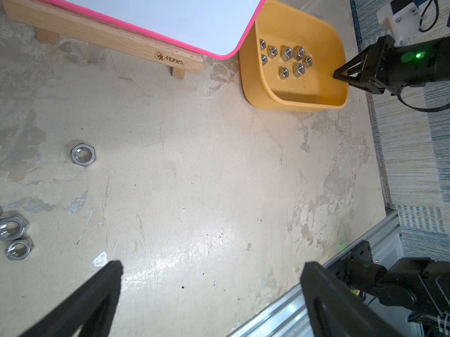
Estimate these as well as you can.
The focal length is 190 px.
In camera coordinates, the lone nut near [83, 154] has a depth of 23 centimetres.
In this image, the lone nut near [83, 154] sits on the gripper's left.
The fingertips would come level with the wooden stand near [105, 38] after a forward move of 17 centimetres.
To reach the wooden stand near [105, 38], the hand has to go left.
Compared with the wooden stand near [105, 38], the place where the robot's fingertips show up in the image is lower.
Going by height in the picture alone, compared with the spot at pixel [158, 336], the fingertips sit higher.
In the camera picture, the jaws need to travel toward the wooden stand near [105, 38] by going up.
